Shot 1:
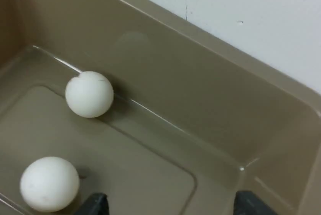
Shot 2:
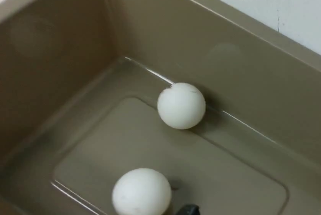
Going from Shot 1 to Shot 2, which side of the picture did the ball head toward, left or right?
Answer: Right
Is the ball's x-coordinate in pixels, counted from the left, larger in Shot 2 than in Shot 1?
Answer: Yes
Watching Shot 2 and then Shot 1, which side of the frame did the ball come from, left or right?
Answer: Right
